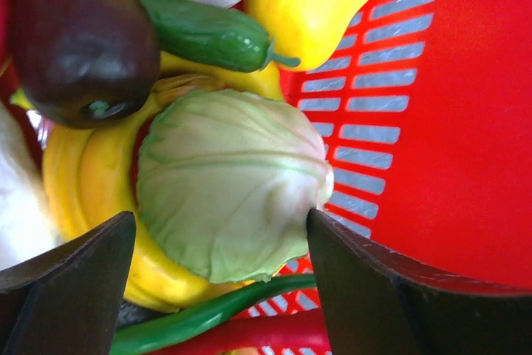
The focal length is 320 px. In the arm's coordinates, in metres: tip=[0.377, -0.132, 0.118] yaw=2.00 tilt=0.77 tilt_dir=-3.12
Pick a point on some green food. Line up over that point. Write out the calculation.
Green food: pixel (237, 177)
Where the gripper would land: (219, 218)
Offset right in the image ≈ 0.004 m
Offset up in the image ≈ 0.021 m
Image right, in the arm's axes = (cos(yaw), sin(yaw)) = (cos(2.00), sin(2.00)) = (-0.416, 0.909)
Image up, in the arm's axes = (-sin(yaw), cos(yaw)) = (-0.909, -0.416)
Move = offset right * image right + offset up * image up = 0.004 * (-0.416, 0.909) + 0.021 * (-0.909, -0.416) = (-0.021, -0.005) m
Goal = tip + move = (0.377, -0.132) + (-0.021, -0.005) = (0.356, -0.137) m
Distance to move = sqrt((-0.021)^2 + (-0.005)^2) = 0.022 m
Lined up before moving (within 0.02 m)? 0.022 >= 0.02, so no
